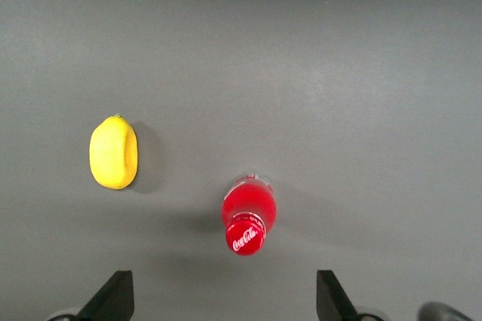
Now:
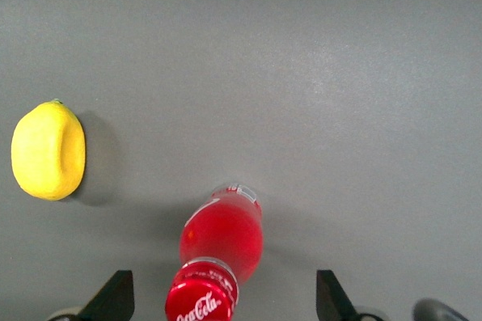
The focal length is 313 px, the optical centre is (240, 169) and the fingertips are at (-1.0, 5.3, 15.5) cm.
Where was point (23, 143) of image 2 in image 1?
[97, 147]
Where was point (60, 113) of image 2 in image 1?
[122, 124]
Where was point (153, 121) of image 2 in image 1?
[188, 127]
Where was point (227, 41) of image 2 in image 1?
[243, 65]
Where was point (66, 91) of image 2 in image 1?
[122, 107]
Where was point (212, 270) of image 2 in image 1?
[251, 216]
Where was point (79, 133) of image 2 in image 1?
[133, 138]
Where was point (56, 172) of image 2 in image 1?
[122, 168]
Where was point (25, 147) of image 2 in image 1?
[99, 150]
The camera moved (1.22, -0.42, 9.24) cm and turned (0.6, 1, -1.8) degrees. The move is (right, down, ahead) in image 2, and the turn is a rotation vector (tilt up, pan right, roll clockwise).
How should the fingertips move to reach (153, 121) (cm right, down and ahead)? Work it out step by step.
Match in image 1: (188, 127)
Lens distortion: small
With the camera's turn undone = (188, 127) rotated by (-0.6, -1, 1.8) degrees = (184, 129)
Shift in x = 184 - 153 = 31 px
Pixels from centre = 184 - 240 = -56 px
Depth = (focal length × move right - pixels from centre × move ahead) / shift = (313 × 1.22 - (-56) × 9.24) / 31 = (381.86 - (-517.44)) / 31 = 899.3 / 31 = 29.0 cm
Right of the camera = (x - centre x) × depth / focal length = (153 - 240) × 29.0 / 313 = -8.1 cm
Down from the camera = (y - centre y) × depth / focal length = (121 - 169) × 29.0 / 313 = -4.4 cm
Offset = (right, down, depth) - fingertips = (-8.1, -4.4, 29.0) - (-1.0, 5.3, 15.5) = (-7.1, -9.7, 13.5) cm
Would the fingertips close on that exact spot? no
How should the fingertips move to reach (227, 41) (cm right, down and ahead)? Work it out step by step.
Match in image 1: (243, 65)
Lens distortion: small
With the camera's turn undone = (243, 65) rotated by (-0.6, -1, 1.8) degrees = (241, 69)
Shift in y = 69 - 41 = 28 px
Pixels from centre = 69 - 169 = -100 px
Depth = (focal length × move down - pixels from centre × move ahead) / shift = (313 × (-0.42) - (-100) × 9.24) / 28 = (-131.46 - (-924)) / 28 = 792.54 / 28 = 28.3 cm
Right of the camera = (x - centre x) × depth / focal length = (227 - 240) × 28.3 / 313 = -1.2 cm
Down from the camera = (y - centre y) × depth / focal length = (41 - 169) × 28.3 / 313 = -11.6 cm
Offset = (right, down, depth) - fingertips = (-1.2, -11.6, 28.3) - (-1.0, 5.3, 15.5) = (-0.2, -16.9, 12.8) cm
Would the fingertips close on that exact spot? no
